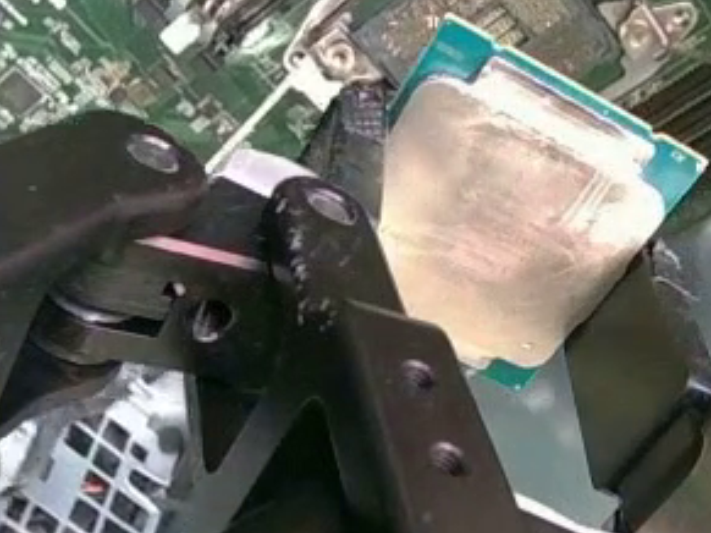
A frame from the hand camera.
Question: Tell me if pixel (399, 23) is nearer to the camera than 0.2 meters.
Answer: No

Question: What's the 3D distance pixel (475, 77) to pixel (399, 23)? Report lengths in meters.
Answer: 0.144

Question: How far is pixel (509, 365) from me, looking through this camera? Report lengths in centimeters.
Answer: 15.9

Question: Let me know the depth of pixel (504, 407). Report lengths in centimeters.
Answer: 31.2

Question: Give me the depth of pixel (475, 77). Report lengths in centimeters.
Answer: 13.3

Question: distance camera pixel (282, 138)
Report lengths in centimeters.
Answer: 30.0

